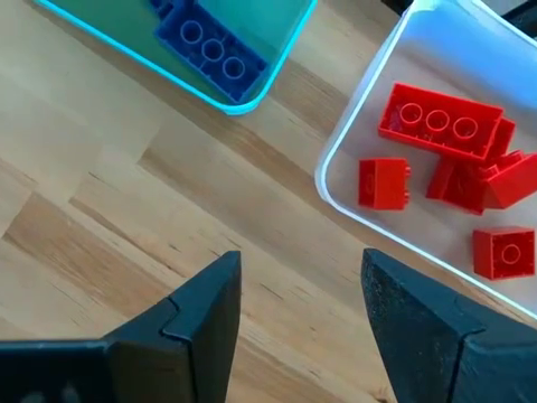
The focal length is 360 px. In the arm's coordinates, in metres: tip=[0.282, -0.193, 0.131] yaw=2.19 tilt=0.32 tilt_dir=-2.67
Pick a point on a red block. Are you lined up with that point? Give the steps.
Red block: at (503, 245)
Where the gripper would land: (277, 220)
Error right in the image ≈ 0.155 m
Error up in the image ≈ -0.016 m
Image right, in the arm's axes = (cos(yaw), sin(yaw)) = (cos(2.19), sin(2.19)) = (-0.580, 0.814)
Image up, in the arm's axes = (-sin(yaw), cos(yaw)) = (-0.814, -0.580)
Move = error right × image right + error up × image up = 0.155 × (-0.580, 0.814) + (-0.016) × (-0.814, -0.580) = (-0.077, 0.135) m
New position = tip + move = (0.282, -0.193) + (-0.077, 0.135) = (0.205, -0.058) m
Length of the move = √((-0.077)² + 0.135²) = 0.155 m
Lined up (within 0.02 m)? 0.155 ≥ 0.02, so no
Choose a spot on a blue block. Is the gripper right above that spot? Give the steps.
Blue block: at (190, 31)
Where the gripper would land: (277, 220)
Error right in the image ≈ -0.054 m
Error up in the image ≈ 0.117 m
Image right, in the arm's axes = (cos(yaw), sin(yaw)) = (cos(2.19), sin(2.19)) = (-0.580, 0.814)
Image up, in the arm's axes = (-sin(yaw), cos(yaw)) = (-0.814, -0.580)
Move = error right × image right + error up × image up = -0.054 × (-0.580, 0.814) + 0.117 × (-0.814, -0.580) = (-0.064, -0.112) m
New position = tip + move = (0.282, -0.193) + (-0.064, -0.112) = (0.218, -0.305) m
Length of the move = √((-0.064)² + (-0.112)²) = 0.129 m
Lined up (within 0.02 m)? 0.129 ≥ 0.02, so no
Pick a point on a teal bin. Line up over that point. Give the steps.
Teal bin: at (265, 22)
Where the gripper would land: (277, 220)
Error right in the image ≈ -0.008 m
Error up in the image ≈ 0.133 m
Image right, in the arm's axes = (cos(yaw), sin(yaw)) = (cos(2.19), sin(2.19)) = (-0.580, 0.814)
Image up, in the arm's axes = (-sin(yaw), cos(yaw)) = (-0.814, -0.580)
Move = error right × image right + error up × image up = -0.008 × (-0.580, 0.814) + 0.133 × (-0.814, -0.580) = (-0.104, -0.084) m
New position = tip + move = (0.282, -0.193) + (-0.104, -0.084) = (0.178, -0.277) m
Length of the move = √((-0.104)² + (-0.084)²) = 0.134 m
Lined up before moving (within 0.02 m)? 0.134 ≥ 0.02, so no
